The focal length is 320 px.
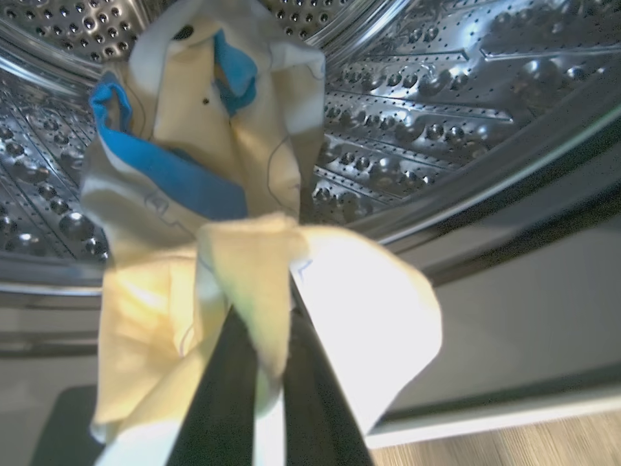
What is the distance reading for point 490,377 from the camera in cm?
11.9

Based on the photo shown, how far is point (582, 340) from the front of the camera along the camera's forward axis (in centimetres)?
10.2

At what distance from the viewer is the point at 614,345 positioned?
0.317 feet

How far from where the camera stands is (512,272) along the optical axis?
0.396 feet

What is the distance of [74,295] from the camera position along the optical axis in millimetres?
151

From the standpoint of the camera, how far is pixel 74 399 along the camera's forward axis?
0.410 feet

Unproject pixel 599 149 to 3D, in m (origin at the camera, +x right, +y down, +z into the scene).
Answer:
(0.089, -0.026, 0.104)

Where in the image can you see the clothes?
(207, 195)

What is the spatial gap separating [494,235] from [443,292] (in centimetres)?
2.9

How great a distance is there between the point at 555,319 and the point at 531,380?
0.02 m

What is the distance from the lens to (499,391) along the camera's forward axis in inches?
4.59

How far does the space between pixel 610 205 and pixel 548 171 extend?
2.0 cm

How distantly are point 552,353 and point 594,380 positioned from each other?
0.47 inches

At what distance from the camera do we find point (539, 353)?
0.11 meters

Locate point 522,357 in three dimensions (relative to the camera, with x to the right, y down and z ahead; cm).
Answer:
(7.0, 4.1, 11.3)
